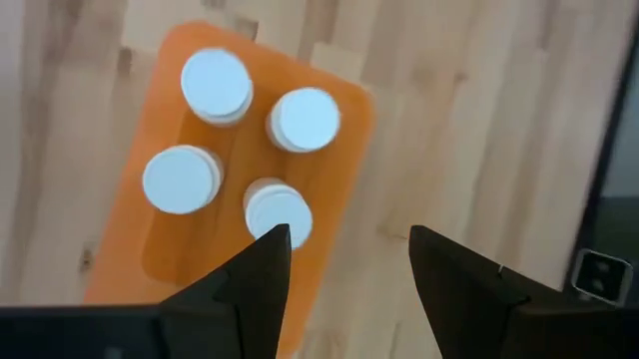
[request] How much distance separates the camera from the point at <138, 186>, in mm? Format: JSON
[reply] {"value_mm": 244}
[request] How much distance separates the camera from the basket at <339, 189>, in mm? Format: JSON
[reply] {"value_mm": 281}
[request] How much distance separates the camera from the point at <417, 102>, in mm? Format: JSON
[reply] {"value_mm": 300}
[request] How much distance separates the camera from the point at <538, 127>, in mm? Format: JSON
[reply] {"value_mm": 337}
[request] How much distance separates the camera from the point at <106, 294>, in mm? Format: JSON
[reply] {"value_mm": 245}
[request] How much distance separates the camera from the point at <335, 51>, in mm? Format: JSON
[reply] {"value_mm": 275}
